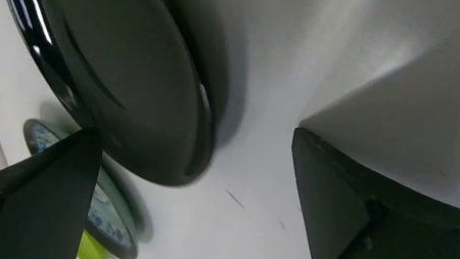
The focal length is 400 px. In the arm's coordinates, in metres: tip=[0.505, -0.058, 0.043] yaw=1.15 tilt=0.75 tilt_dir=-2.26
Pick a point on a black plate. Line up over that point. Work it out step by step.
Black plate: at (105, 63)
Going straight down, the gripper lands at: (237, 105)
Offset right in the image: about -0.078 m
Offset up in the image: about -0.013 m, after correcting for the viewing angle (in raw pixels, the point is above the landing spot)
Image right, in the arm's axes = (cos(yaw), sin(yaw)) = (cos(1.15), sin(1.15)) = (0.408, 0.913)
Image up, in the arm's axes = (-sin(yaw), cos(yaw)) = (-0.913, 0.408)
Move = offset right * image right + offset up * image up = -0.078 * (0.408, 0.913) + (-0.013) * (-0.913, 0.408) = (-0.020, -0.077) m
Target = tip + move = (0.505, -0.058) + (-0.020, -0.077) = (0.485, -0.135) m
Distance to move = sqrt((-0.020)^2 + (-0.077)^2) = 0.080 m
Lined up before the move (within 0.02 m)? 0.080 >= 0.02, so no
